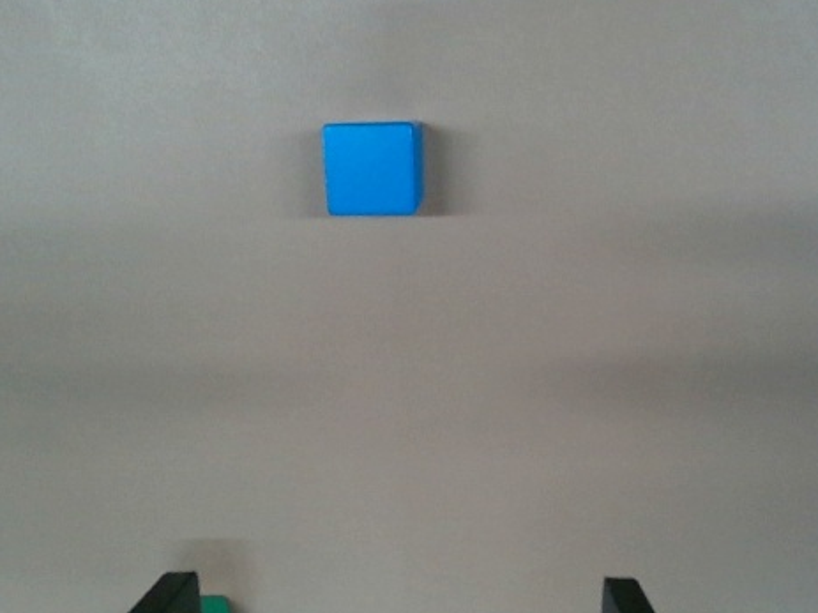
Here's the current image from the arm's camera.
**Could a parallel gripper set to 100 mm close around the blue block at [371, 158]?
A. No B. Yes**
B

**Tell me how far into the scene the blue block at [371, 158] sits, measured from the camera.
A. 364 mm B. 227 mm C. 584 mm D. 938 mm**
A

